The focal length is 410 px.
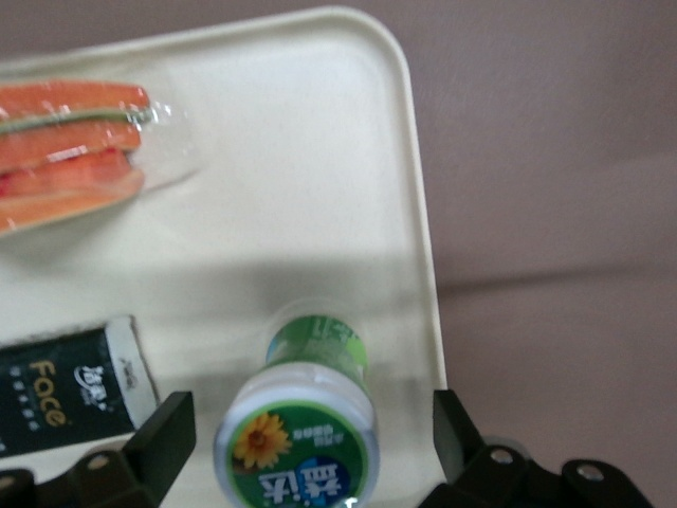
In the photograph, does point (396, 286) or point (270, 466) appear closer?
point (270, 466)

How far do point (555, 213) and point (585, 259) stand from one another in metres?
0.029

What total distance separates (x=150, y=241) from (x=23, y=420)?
0.101 m

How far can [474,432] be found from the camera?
10.8cm

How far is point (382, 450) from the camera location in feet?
0.708

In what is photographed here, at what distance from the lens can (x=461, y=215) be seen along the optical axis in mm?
201

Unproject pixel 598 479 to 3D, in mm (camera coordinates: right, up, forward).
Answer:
(54, -48, 86)

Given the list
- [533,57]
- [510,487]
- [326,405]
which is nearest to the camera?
[510,487]

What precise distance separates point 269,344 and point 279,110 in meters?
0.116

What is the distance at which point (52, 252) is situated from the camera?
0.205 meters

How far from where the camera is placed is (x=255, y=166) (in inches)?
7.76

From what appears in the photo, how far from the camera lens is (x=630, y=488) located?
8.5 cm

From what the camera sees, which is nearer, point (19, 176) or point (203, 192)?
point (19, 176)

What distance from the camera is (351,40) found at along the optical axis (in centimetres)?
18.7

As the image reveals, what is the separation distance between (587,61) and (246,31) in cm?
16.0

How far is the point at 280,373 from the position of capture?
0.442ft

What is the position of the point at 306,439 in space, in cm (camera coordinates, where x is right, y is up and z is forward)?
(-1.2, -5.9, 13.0)

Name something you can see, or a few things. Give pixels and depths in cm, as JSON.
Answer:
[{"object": "green gum", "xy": [302, 424], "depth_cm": 12.9}]
